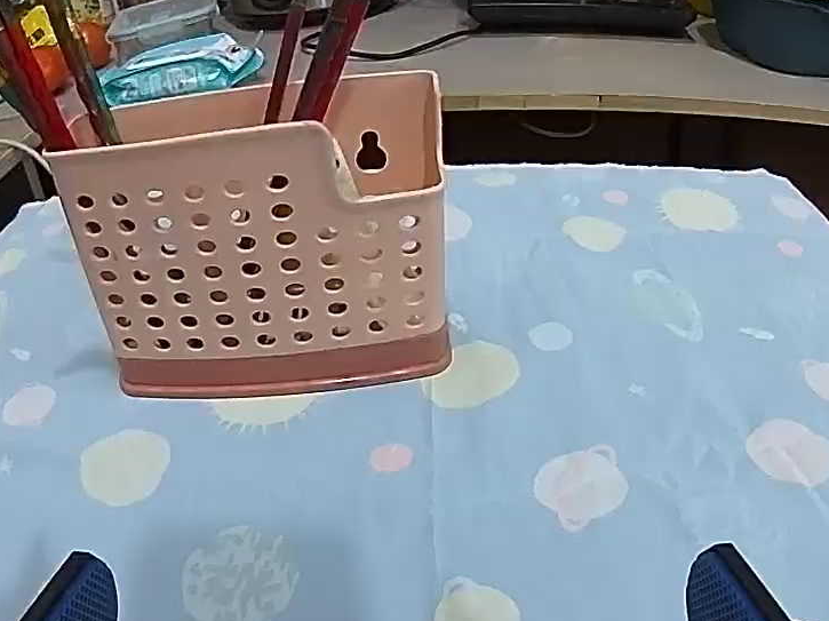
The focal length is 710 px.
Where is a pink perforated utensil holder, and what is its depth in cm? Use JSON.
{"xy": [249, 256], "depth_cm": 31.8}
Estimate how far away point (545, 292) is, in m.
0.416
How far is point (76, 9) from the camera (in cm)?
94.6
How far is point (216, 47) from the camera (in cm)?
73.0
